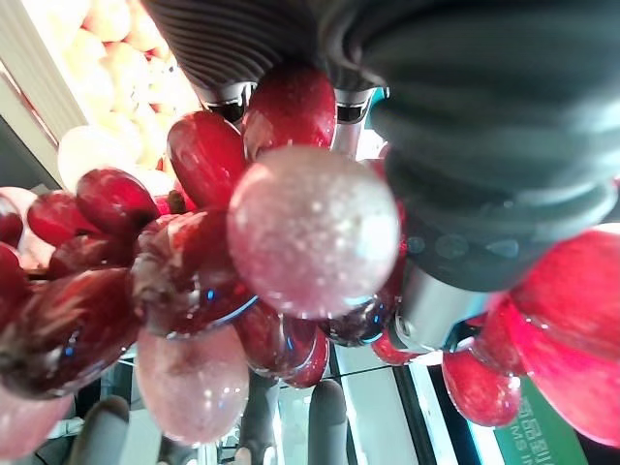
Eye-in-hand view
Of the spot at (x=271, y=241) and the spot at (x=73, y=218), the more distant from the viewpoint is the spot at (x=73, y=218).
Seen from the camera, the spot at (x=89, y=277) lies at a depth of 0.069m.
The camera is separated from the spot at (x=100, y=177) by 0.078m.
Along the camera's viewing axis, the spot at (x=392, y=199) is 0.062m out.
From where the picture was taken, the spot at (x=565, y=286) is about 0.056m away.
